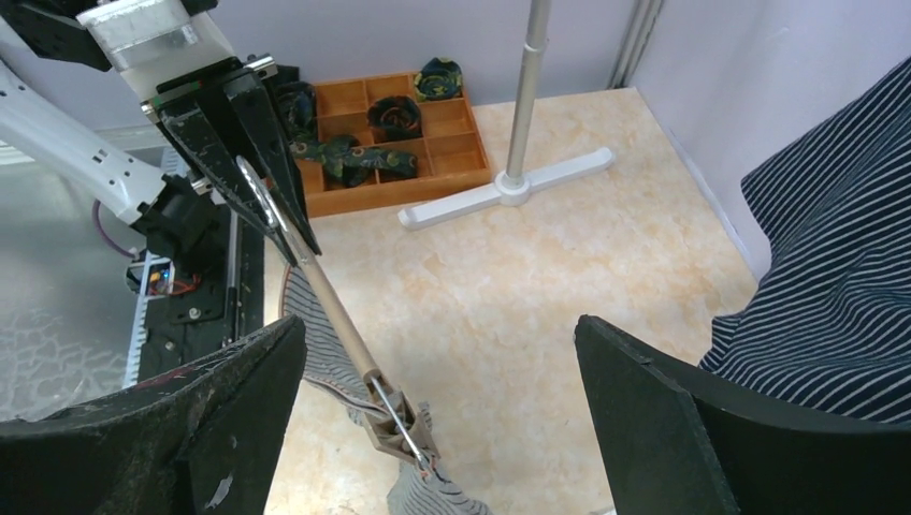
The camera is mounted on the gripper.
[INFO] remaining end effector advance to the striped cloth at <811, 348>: 7 cm
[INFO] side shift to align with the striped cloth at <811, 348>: Right 25 cm
